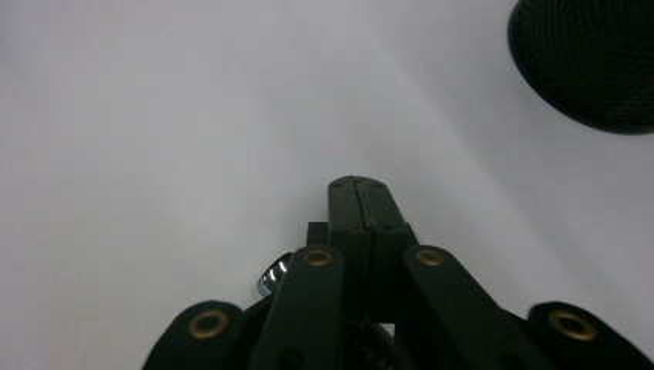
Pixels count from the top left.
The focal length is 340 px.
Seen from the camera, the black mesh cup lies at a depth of twelve centimetres.
